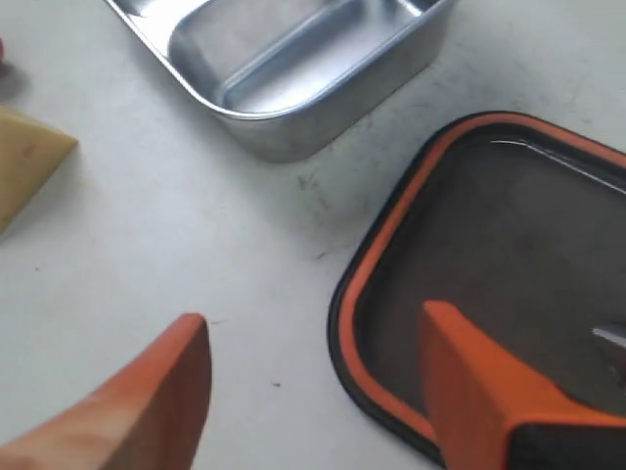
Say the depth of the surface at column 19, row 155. 9.2in.
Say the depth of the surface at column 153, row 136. 10.4in.
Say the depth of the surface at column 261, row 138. 8.2in.
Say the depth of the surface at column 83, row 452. 2.5in.
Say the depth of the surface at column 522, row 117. 9.4in.
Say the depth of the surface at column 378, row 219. 9.1in.
